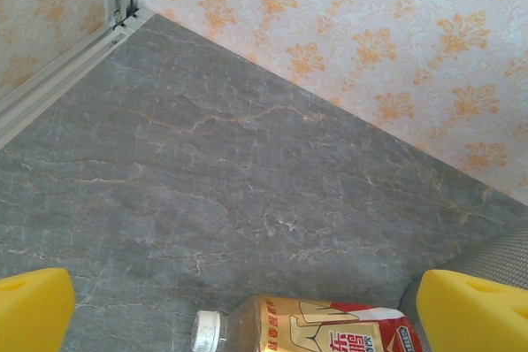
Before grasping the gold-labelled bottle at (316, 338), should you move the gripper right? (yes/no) yes
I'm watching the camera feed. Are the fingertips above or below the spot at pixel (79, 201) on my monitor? below
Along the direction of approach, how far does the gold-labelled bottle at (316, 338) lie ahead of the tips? 10.6 centimetres
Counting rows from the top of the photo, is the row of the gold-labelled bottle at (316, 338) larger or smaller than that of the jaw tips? larger
